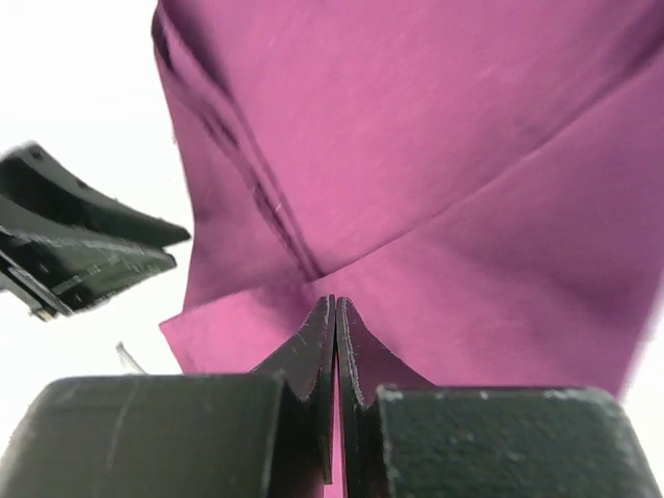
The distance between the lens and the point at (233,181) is 288mm.
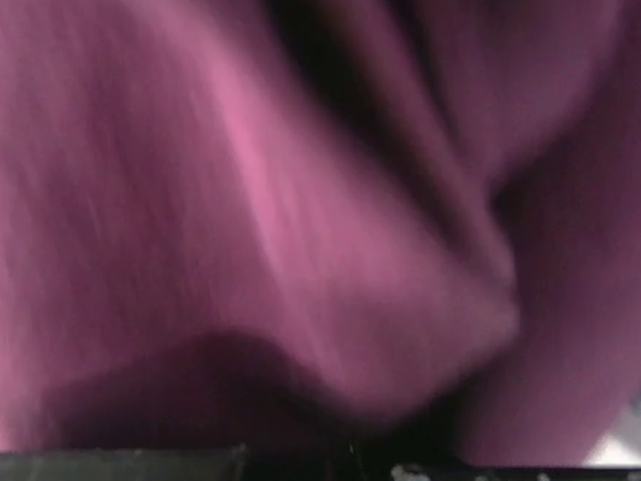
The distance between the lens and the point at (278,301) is 85mm.
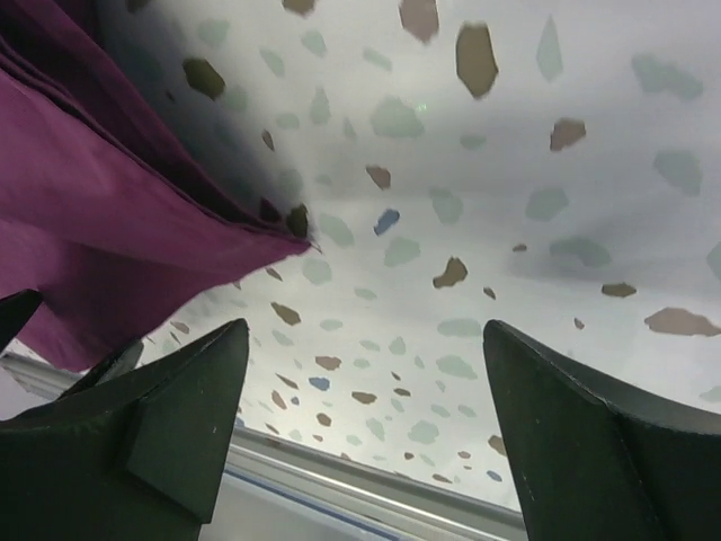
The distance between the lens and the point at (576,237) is 147mm.
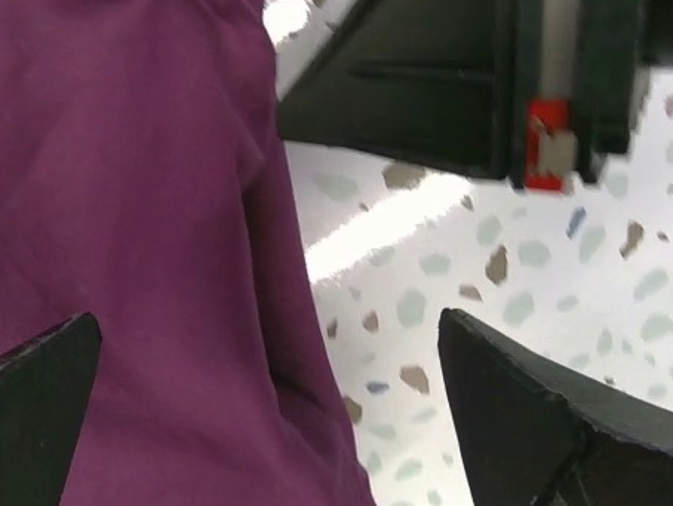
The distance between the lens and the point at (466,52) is 142mm.
